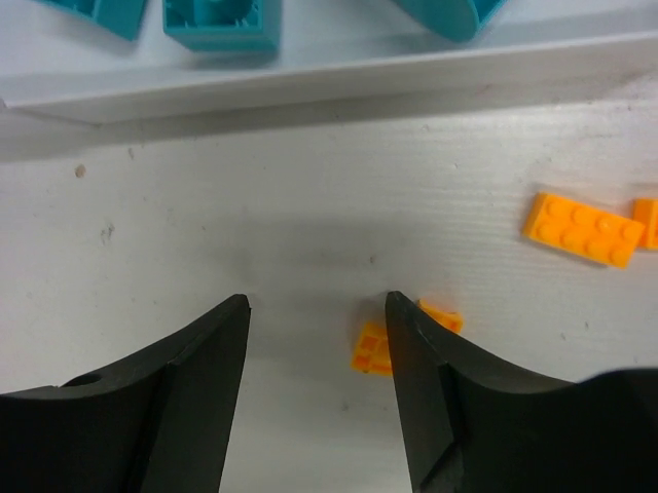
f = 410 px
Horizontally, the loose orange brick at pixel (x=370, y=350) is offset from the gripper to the right.
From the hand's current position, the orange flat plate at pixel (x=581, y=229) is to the right.
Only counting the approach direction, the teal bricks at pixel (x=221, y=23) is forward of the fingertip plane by 54 millimetres.
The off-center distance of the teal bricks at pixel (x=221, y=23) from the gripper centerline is 29 millimetres left.
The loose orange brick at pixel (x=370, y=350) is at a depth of 153 millimetres.
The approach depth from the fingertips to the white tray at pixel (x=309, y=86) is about 30 millimetres.
